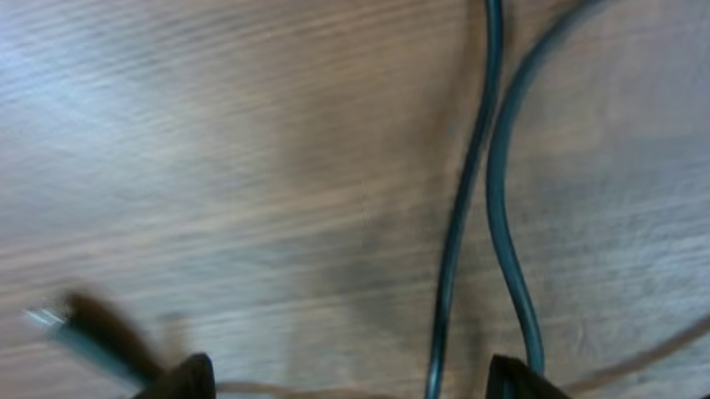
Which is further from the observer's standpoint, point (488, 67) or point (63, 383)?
point (63, 383)

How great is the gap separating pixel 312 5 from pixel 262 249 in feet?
0.202

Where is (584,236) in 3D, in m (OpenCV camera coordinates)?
(0.058, 0.009, 0.117)

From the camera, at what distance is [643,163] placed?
0.361ft

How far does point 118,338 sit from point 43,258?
31 mm

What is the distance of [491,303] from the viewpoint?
125mm

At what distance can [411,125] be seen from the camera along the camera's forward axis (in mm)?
110

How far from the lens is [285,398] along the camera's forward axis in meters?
0.140

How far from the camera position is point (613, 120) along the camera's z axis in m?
0.107

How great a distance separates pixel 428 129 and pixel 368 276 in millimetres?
42

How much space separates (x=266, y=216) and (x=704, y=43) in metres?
0.108

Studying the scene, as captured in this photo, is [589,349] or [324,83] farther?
[589,349]

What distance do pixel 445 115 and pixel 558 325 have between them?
0.220 feet

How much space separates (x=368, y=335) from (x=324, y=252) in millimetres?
28

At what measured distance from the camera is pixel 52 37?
0.107 metres

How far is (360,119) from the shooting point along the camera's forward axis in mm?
110

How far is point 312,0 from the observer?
102 millimetres

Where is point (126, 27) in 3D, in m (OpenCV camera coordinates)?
(-0.052, -0.039, 0.105)

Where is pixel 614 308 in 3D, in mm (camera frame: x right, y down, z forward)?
(70, 29, 124)

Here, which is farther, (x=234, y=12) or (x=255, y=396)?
(x=255, y=396)

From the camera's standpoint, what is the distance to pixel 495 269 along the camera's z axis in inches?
4.79
